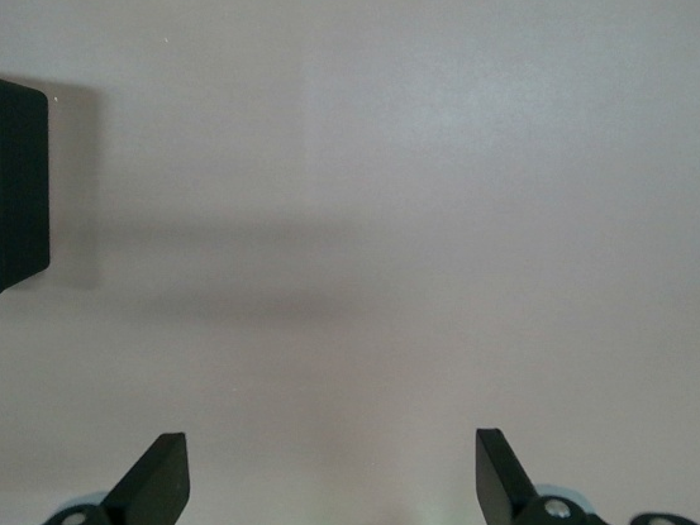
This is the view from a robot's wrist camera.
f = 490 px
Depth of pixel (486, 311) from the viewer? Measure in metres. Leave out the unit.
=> 0.618
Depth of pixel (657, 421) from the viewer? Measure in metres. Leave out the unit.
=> 0.635
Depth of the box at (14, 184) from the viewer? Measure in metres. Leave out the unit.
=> 0.550
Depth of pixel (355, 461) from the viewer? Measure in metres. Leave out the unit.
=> 0.681
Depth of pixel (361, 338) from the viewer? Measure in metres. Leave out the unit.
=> 0.638
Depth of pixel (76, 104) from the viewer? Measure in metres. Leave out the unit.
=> 0.596
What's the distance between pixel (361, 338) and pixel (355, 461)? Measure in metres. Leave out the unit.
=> 0.183
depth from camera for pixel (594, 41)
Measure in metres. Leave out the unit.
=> 0.539
